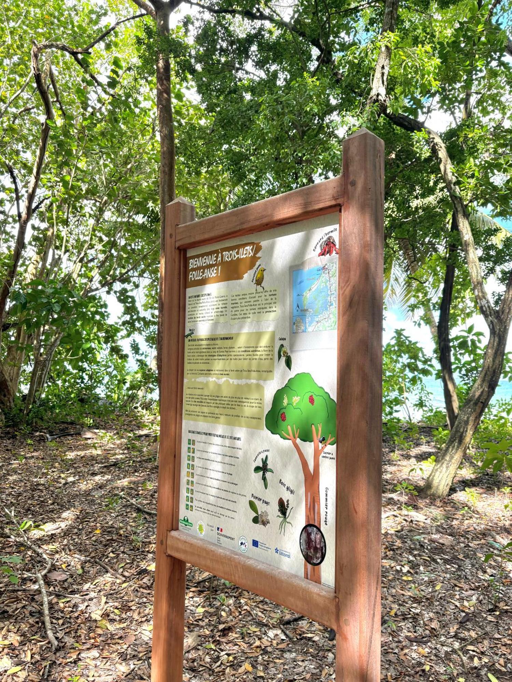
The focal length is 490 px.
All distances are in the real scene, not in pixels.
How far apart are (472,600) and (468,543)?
88 cm

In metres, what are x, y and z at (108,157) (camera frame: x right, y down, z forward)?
(-2.52, -3.13, 8.33)

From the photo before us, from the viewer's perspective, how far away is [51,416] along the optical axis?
8477mm

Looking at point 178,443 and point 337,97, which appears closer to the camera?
point 178,443

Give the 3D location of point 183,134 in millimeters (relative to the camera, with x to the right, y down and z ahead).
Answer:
(-1217, -3445, 8164)

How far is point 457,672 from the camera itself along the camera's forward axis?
2.62 m

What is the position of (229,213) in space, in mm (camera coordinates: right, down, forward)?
(-108, -514, 1968)

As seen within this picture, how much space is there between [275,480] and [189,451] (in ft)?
1.81

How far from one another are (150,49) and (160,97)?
1.13m

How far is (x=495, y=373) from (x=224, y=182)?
6374 millimetres

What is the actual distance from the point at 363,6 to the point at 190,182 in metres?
3.92

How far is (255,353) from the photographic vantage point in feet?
6.02

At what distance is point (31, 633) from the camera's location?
275 cm

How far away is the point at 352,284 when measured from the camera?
1.51 m

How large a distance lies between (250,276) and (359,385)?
26.4 inches

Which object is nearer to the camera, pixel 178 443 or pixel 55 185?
pixel 178 443

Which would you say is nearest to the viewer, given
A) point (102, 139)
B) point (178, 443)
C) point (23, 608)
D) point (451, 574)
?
point (178, 443)

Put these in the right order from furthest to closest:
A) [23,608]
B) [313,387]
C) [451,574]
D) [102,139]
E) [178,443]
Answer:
[102,139]
[451,574]
[23,608]
[178,443]
[313,387]

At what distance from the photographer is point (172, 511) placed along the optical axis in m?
2.16

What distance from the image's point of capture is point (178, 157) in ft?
27.7

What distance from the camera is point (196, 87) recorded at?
7.18 metres

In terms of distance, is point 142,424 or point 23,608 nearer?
point 23,608

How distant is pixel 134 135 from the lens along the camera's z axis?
27.1 ft
